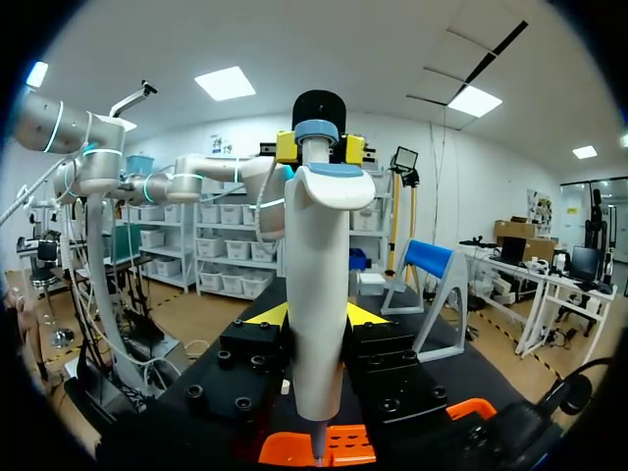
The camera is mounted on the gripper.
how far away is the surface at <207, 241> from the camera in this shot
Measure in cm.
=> 227 centimetres
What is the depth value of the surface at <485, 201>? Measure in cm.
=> 254 centimetres
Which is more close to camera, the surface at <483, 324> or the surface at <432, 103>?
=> The surface at <483, 324>
